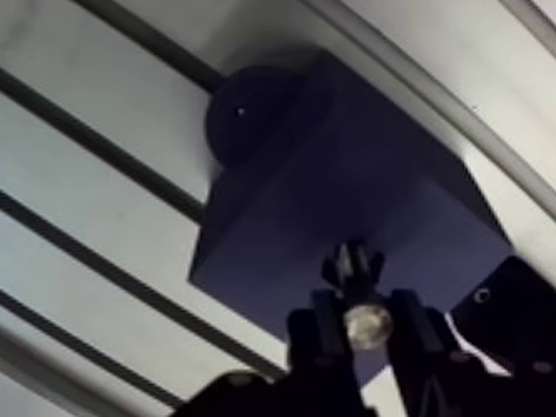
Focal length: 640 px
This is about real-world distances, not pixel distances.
range point (229,364) to point (475,30): 19 centimeters.
point (94,402) observed depth: 32 centimeters.
camera-nearest of point (49,339) and point (475,30): Point (475,30).
